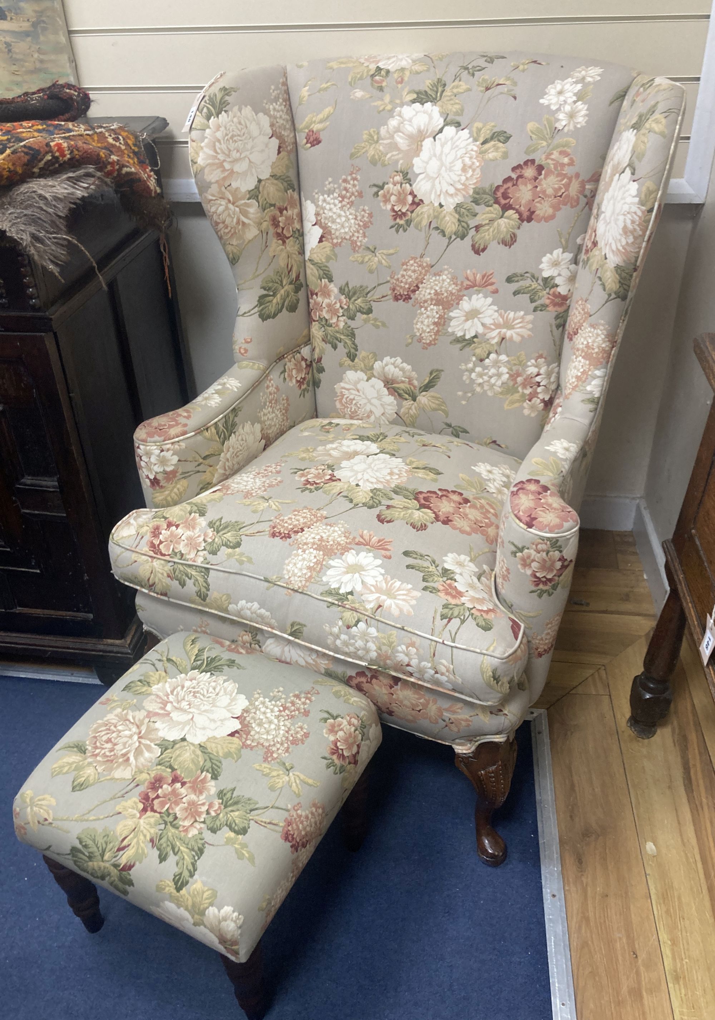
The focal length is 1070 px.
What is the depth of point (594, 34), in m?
1.71
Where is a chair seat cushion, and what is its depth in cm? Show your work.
Pixel: (349, 551)
Edges: (126, 517), (493, 578)
Size in the image = sqrt((493 - 126)**2 + (578 - 517)**2) = 372 px
Actual size ~ 51.8 cm
Distance from the camera = focal length * actual size / size in the image = 1070 * 51.8 / 372 = 149.0 cm
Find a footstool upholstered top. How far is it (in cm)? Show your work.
Pixel: (201, 786)
Edges: (42, 851), (375, 713)
Size in the image = sqrt((375 - 42)**2 + (851 - 713)**2) = 360 px
Actual size ~ 44.1 cm
Distance from the camera = focal length * actual size / size in the image = 1070 * 44.1 / 360 = 131.1 cm
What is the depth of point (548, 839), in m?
1.56
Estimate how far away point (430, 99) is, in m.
1.58
